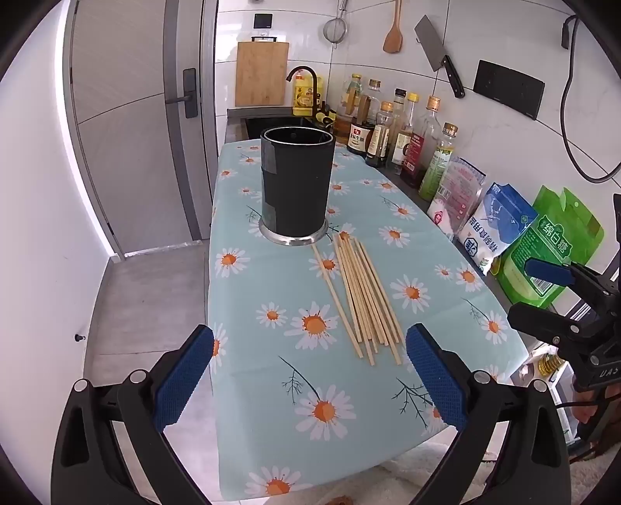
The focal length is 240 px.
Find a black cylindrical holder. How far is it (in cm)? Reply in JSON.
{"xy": [296, 155], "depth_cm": 28.3}
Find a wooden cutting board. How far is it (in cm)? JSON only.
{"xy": [262, 62], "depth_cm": 86.1}
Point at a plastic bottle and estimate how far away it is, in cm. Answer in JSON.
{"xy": [443, 153], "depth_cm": 45.6}
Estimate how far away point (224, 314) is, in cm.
28.1
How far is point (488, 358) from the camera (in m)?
0.253
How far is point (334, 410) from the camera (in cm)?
21.1
